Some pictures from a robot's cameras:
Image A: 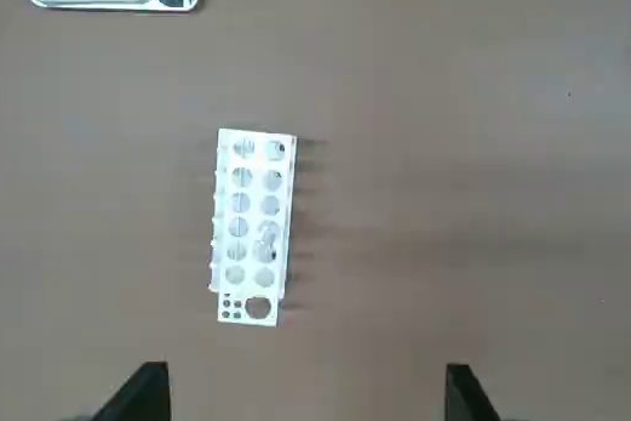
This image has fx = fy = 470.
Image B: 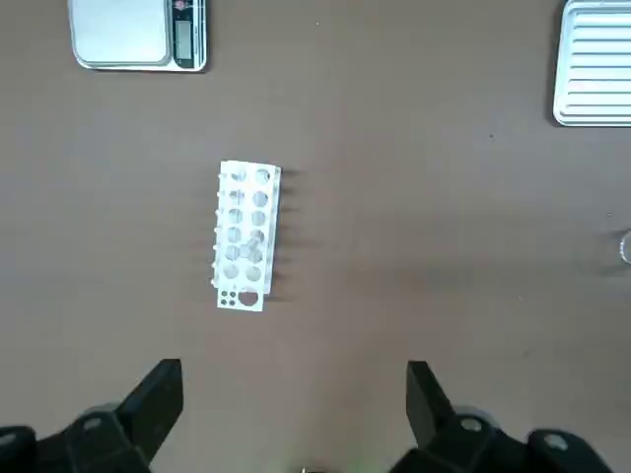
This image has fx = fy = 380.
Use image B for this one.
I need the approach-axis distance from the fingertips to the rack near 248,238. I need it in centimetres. The rack near 248,238: 41.2 centimeters.
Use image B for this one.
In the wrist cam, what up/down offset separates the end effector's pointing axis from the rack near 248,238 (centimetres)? Go 0.4 centimeters up.
